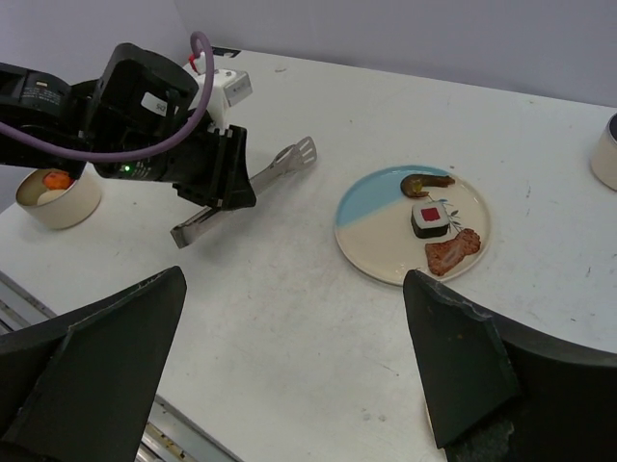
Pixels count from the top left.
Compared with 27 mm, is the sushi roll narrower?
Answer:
no
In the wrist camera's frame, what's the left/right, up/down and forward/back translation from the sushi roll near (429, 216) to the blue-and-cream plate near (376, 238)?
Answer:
left: 64 mm, then down: 29 mm, then forward: 26 mm
